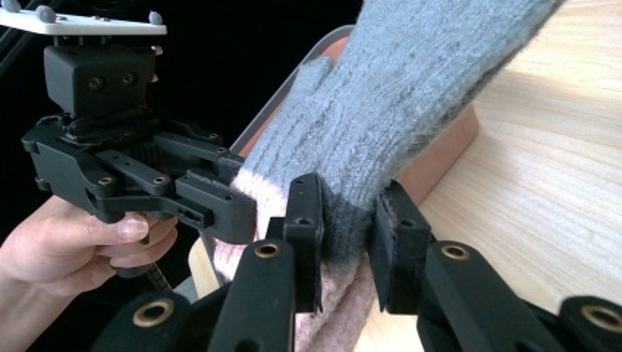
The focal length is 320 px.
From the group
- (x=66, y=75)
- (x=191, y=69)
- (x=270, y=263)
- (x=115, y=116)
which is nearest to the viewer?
(x=270, y=263)

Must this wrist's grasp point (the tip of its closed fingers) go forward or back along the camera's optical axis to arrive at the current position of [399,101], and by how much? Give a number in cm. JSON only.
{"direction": "back", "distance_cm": 1.9}

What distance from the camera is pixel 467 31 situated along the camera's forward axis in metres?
0.088

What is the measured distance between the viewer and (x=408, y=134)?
0.089 metres

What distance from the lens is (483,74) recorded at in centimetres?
8.6

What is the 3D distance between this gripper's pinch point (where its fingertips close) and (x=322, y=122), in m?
0.027

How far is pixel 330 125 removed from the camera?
0.111m

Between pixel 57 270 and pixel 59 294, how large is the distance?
0.031 metres

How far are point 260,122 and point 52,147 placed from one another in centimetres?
23.2

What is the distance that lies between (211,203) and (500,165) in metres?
0.232

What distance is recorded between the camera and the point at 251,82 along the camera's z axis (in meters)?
0.873

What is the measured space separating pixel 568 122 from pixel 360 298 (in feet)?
0.803

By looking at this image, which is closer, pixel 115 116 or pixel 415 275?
pixel 415 275

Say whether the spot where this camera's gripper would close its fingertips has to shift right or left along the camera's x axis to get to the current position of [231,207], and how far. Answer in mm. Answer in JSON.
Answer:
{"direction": "left", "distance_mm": 43}

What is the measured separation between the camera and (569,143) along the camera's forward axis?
0.770 feet

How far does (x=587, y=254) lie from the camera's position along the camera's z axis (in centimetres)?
19.7

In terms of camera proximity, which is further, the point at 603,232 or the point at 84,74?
the point at 603,232

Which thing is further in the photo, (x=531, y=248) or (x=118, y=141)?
(x=531, y=248)

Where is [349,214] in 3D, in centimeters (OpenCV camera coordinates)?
(1.1, 1.1, 9.2)

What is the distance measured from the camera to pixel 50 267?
178 millimetres

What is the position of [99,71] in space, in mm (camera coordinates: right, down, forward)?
(-113, -56, 170)

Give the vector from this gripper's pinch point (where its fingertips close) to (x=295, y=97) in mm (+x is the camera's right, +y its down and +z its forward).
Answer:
(-16, -43, 36)

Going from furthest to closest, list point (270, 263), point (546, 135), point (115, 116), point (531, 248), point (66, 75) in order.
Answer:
point (546, 135), point (531, 248), point (115, 116), point (66, 75), point (270, 263)

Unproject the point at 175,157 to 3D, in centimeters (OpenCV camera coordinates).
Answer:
(-8.2, -1.1, 19.3)

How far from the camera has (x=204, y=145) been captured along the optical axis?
189 mm

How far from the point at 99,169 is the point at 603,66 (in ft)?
1.156

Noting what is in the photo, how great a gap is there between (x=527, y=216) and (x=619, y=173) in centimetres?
5.9
